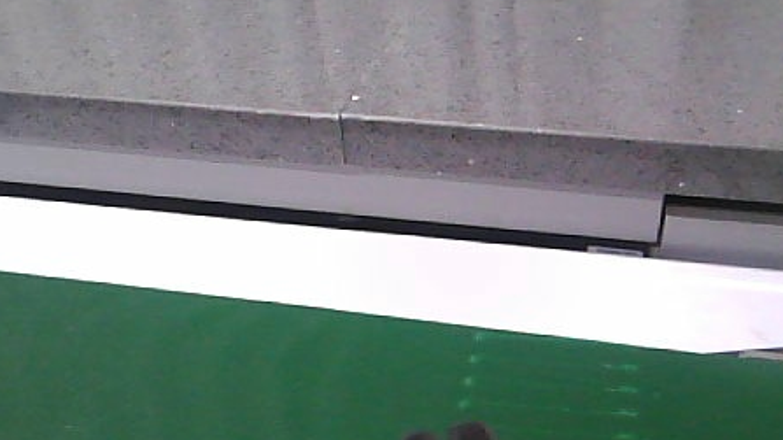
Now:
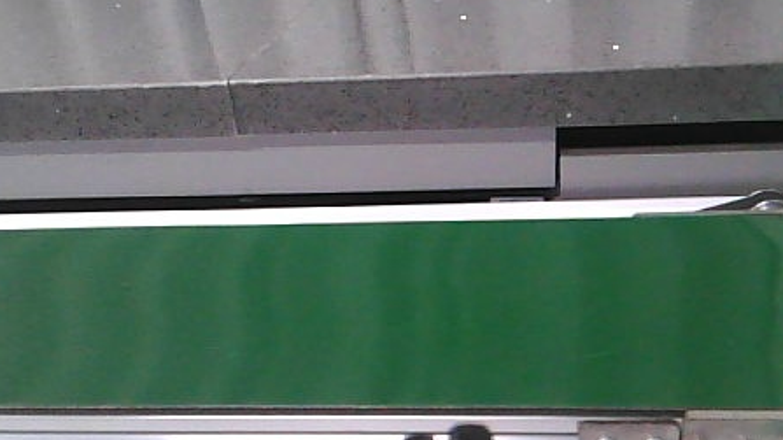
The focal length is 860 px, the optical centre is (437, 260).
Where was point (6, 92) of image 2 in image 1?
[124, 101]
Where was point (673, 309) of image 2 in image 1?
out of view
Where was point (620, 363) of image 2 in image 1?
out of view
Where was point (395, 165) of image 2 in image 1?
[496, 206]
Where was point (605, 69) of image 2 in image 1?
[726, 144]
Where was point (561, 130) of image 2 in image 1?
[670, 196]
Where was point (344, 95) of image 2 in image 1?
[453, 140]
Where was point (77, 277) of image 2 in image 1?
[197, 364]
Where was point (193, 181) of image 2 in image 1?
[296, 198]
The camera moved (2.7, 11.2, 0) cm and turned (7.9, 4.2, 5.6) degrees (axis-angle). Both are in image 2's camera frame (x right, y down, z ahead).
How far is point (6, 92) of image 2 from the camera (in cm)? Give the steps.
Match in image 1: (124, 101)
Lens distortion: small
Corrected for the turn = (124, 101) rotated by (-7.9, -4.2, -5.6) degrees = (47, 253)
Shift in y = 253 - 92 = 161 px
Pixels from centre = 253 - 260 = -7 px
Depth = (focal length * move down - pixels from centre * move ahead) / shift = (860 * 11.2 - (-7) * 0) / 161 = (9632 - 0) / 161 = 9632 / 161 = 59.8 cm
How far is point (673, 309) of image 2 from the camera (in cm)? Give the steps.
Match in image 1: out of view, so can't triangulate
Estimated depth: about 34.6 cm
